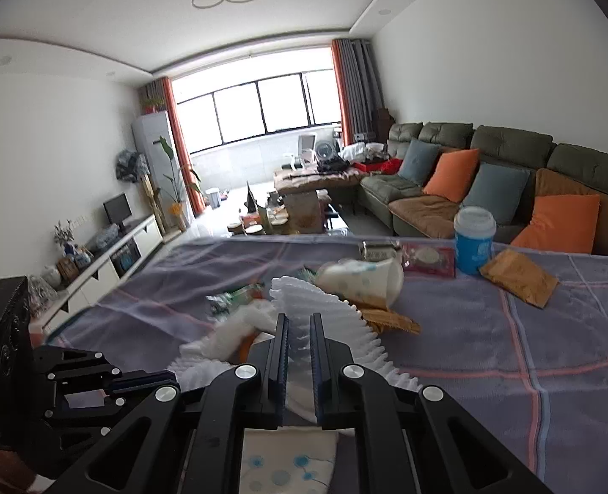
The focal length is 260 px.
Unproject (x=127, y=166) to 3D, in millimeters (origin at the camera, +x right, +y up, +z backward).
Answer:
(-2129, 1008, -2528)

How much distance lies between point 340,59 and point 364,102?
745 mm

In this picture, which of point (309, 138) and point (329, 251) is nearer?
point (329, 251)

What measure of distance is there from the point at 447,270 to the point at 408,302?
0.290 ft

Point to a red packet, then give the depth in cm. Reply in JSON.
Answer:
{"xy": [428, 260], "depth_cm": 32.8}

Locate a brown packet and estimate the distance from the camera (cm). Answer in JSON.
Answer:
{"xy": [517, 277], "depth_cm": 24.4}

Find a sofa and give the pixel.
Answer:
(511, 146)

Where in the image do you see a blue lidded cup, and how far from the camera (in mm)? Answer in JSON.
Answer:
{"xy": [474, 235], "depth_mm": 266}

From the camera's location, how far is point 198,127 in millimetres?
4349

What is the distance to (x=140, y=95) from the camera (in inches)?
112.34

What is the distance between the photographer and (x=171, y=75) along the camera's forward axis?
285.6cm

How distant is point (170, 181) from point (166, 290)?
323.2 cm

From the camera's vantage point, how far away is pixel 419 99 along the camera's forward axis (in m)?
2.285

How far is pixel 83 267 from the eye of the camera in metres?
1.511

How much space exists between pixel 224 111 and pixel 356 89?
2566mm

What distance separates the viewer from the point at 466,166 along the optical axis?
136.5 cm

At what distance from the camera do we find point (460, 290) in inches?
10.55

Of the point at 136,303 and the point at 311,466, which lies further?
the point at 136,303

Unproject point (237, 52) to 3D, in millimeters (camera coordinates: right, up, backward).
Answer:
(-899, 2719, -2791)

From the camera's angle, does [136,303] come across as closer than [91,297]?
Yes

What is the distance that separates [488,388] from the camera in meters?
0.150
